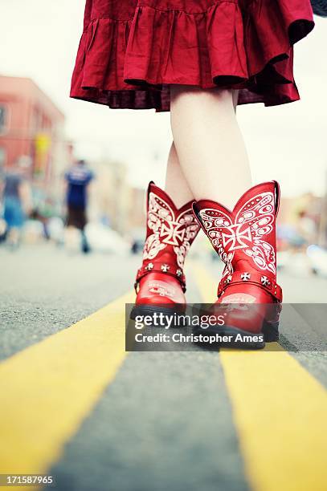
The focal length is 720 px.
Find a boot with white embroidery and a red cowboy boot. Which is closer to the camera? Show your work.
Boot with white embroidery: pixel (165, 254), depth: about 140.8 cm
Red cowboy boot: pixel (246, 260), depth: about 126.3 cm
Comparison: 126.3 < 140.8
Closer to the camera: red cowboy boot
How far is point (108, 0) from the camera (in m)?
1.37
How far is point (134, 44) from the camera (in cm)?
130.9
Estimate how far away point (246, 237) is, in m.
1.28
